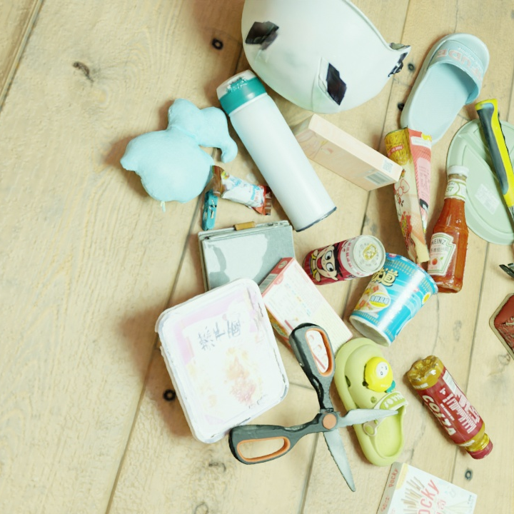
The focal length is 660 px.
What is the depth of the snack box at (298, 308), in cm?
88.4
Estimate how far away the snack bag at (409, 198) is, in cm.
98.8
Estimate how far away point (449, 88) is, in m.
1.044
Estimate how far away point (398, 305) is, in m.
0.899
